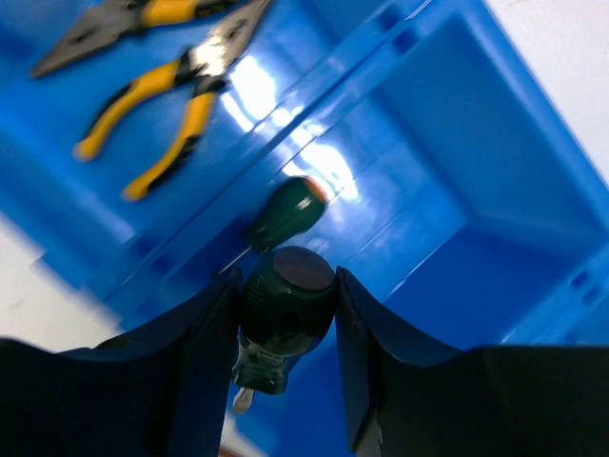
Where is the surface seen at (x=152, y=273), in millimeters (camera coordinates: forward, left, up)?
(154, 63, -16)

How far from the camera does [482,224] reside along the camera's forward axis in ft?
0.861

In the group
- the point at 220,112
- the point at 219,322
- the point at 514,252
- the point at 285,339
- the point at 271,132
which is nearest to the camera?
the point at 219,322

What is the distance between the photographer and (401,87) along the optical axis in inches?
8.99

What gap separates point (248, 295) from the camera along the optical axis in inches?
4.94

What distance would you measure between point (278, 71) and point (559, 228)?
191 mm

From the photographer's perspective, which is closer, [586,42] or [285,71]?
[285,71]

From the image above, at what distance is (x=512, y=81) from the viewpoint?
15.9 centimetres

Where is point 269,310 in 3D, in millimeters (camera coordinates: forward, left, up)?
(121, 11, -25)

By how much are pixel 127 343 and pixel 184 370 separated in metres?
0.014

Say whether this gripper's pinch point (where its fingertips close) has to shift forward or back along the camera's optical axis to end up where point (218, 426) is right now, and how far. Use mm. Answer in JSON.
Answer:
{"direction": "back", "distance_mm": 49}

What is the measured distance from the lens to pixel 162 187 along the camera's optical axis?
24.6 cm

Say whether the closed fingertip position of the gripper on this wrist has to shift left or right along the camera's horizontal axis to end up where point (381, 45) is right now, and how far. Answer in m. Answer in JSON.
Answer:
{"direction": "right", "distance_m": 0.037}

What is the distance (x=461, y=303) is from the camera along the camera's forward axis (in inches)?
8.75

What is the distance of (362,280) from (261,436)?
0.125 m

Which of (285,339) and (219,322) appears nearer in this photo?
(219,322)

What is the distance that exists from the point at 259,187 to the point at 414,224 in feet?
0.519

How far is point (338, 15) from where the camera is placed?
0.731ft

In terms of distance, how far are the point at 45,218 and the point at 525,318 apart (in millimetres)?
265

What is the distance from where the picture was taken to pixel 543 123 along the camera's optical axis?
0.165m

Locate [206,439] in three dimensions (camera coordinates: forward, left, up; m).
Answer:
(0.090, 0.024, -0.050)

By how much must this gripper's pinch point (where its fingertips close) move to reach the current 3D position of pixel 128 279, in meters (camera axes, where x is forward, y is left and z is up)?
(0.003, 0.066, -0.002)

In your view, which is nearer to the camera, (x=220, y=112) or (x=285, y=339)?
(x=285, y=339)

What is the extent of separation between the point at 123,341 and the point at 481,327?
0.588 feet

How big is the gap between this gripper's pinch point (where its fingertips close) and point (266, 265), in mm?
22

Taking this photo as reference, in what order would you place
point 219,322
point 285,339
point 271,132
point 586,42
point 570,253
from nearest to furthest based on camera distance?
point 219,322 < point 285,339 < point 271,132 < point 570,253 < point 586,42

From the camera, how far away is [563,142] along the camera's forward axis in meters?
0.168
